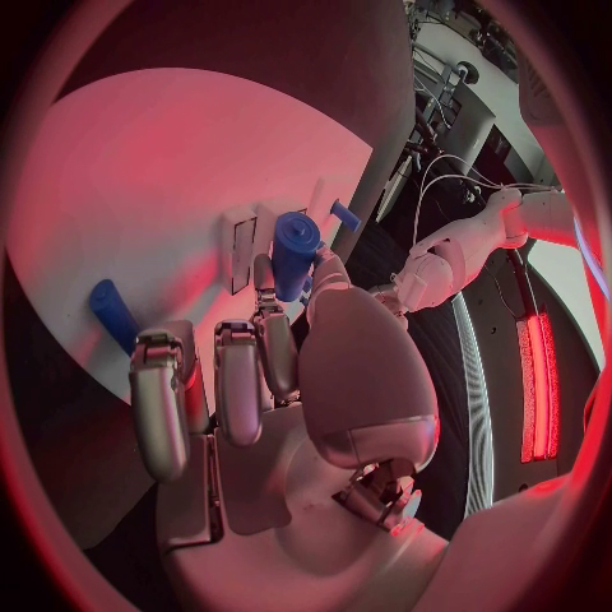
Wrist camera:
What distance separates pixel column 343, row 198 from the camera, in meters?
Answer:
About 0.247 m from the camera.
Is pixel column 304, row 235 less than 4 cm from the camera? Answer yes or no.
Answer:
No.
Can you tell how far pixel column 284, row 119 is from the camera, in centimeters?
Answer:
Maybe 8.7 cm.
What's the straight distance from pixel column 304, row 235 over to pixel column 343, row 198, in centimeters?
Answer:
Approximately 18.2 cm.
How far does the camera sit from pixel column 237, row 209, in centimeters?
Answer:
Its depth is about 10.1 cm.
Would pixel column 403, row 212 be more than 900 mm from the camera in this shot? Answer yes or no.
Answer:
Yes.
